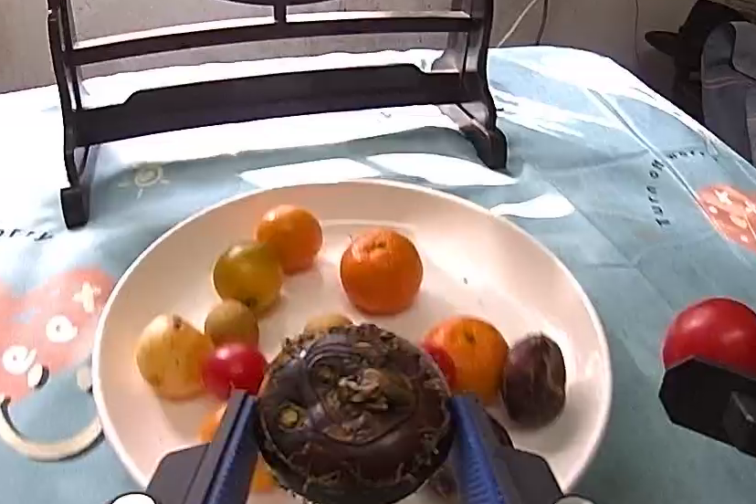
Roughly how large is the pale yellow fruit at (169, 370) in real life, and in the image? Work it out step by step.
Physical span ≈ 4.0 cm
Opposite edges: (167, 400), (175, 315)
Span in pixels = sqrt((175 - 167)^2 + (400 - 315)^2) = 85 px
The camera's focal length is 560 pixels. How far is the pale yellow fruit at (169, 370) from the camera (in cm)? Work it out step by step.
Depth = focal length * physical span / span in pixels = 560 * 4.0 / 85 = 26.4 cm
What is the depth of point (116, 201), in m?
0.389
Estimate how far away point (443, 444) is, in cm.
10.8
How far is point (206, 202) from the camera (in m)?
0.386
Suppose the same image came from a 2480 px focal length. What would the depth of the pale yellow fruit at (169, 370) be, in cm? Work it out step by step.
Depth = focal length * physical span / span in pixels = 2480 * 4.0 / 85 = 116.7 cm
